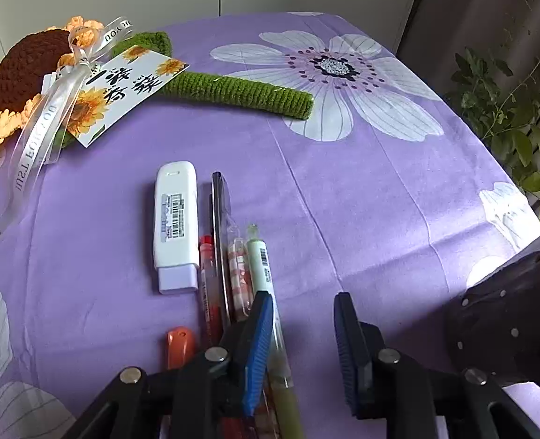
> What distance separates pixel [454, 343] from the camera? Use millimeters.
The depth is 119 mm.
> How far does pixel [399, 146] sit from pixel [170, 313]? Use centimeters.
It comes to 20.3 cm.
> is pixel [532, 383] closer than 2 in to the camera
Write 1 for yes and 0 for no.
0
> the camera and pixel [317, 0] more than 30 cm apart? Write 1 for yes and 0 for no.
1
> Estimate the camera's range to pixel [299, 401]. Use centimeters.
I'd estimate 11.4 cm.
